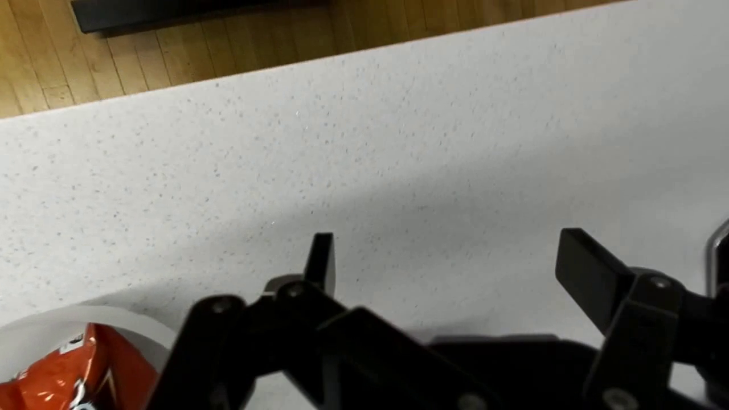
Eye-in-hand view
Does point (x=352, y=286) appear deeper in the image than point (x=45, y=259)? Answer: yes
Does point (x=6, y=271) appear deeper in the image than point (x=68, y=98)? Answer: no
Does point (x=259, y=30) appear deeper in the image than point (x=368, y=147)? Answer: yes
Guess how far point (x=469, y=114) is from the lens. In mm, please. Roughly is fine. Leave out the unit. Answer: 411
